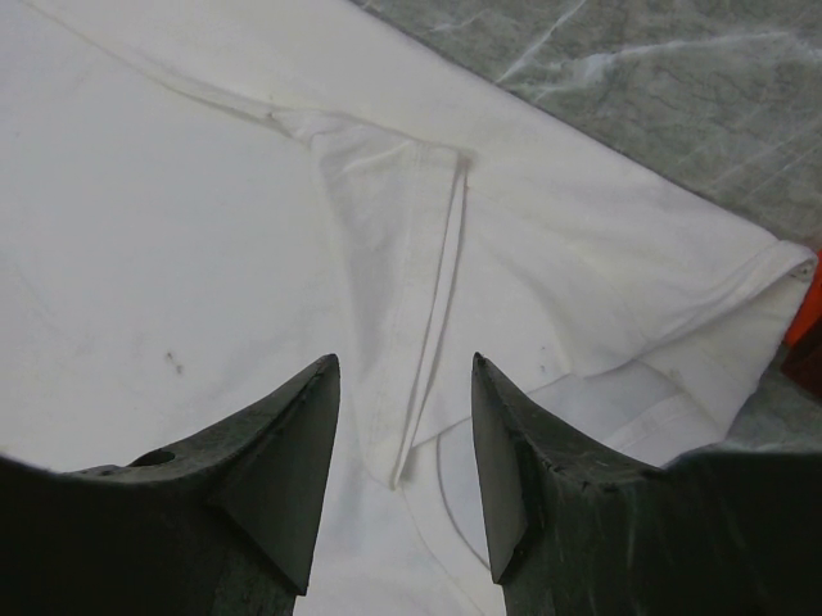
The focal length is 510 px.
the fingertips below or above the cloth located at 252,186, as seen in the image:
below
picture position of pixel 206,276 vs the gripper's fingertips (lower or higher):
higher
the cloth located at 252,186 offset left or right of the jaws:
left 3.6 inches
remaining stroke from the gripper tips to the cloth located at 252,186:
6.1 inches
